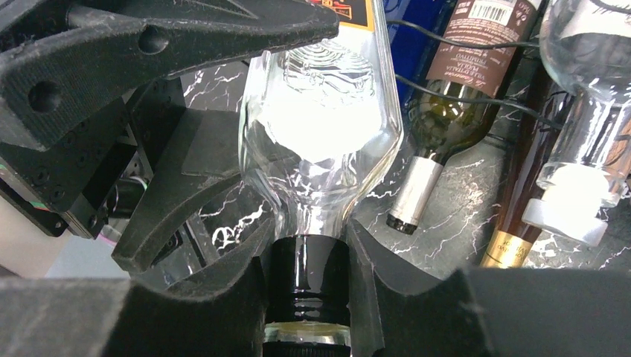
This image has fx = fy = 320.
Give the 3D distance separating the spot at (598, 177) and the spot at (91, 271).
The actual distance between the spot at (598, 177) and the spot at (91, 271) is close to 632 millimetres.
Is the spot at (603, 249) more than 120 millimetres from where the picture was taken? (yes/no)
yes
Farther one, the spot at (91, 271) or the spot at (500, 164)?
Looking at the spot at (91, 271) and the spot at (500, 164), the one further back is the spot at (91, 271).
